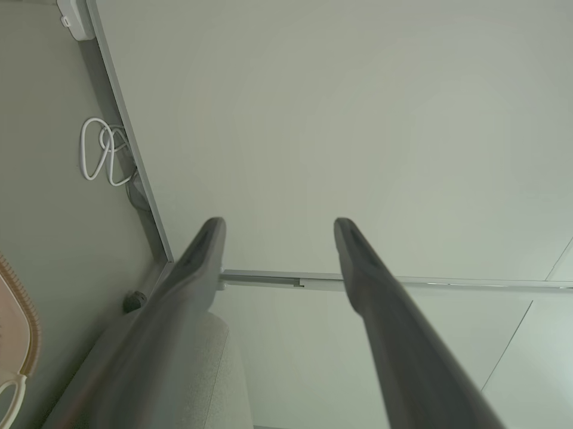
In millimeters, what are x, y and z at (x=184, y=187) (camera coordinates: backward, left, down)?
(-806, 279, -75)

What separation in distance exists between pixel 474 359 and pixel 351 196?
86.8cm

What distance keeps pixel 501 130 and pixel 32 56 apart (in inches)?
38.58

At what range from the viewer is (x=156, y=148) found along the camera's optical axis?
2.447 ft

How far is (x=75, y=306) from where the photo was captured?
0.659 meters

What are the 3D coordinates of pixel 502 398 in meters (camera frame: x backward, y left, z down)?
(-1.212, -0.923, 0.788)

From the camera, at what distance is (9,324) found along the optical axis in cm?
38.0

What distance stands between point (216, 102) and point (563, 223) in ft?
3.103

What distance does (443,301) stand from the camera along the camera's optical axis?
0.939m

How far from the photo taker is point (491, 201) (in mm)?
737

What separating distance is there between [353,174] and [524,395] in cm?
128.6

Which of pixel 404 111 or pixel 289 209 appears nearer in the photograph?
pixel 404 111

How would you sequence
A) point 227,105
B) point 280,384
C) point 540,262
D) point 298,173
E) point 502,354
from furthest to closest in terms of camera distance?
point 280,384
point 502,354
point 540,262
point 298,173
point 227,105

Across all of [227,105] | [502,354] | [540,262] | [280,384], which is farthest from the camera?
[280,384]

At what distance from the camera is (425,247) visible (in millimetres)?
841

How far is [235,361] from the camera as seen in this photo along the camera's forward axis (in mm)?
696

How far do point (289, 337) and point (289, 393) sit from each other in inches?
17.54

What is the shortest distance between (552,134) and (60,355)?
118.5 centimetres

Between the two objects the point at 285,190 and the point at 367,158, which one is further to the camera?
the point at 285,190

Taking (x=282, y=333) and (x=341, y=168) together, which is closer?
(x=341, y=168)

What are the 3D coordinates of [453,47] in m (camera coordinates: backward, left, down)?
(-0.561, -0.335, -0.335)

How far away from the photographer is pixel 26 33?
20.02 inches

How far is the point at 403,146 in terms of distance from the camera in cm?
68.5
